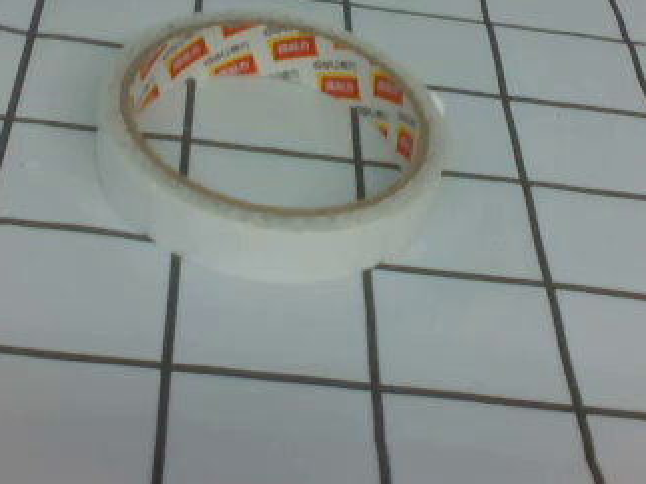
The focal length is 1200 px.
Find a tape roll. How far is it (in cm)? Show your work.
Location: (236, 236)
Opposite edges: (99, 123), (439, 171)
Size in the image = √((439 − 99)² + (171 − 123)²) = 343 px
True size ≈ 8.7 cm
Depth = focal length × true size / size in the image = 1200 × 8.7 / 343 = 30.4 cm
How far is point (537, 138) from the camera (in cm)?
36.0
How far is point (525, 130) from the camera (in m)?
0.361
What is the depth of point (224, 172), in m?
0.321
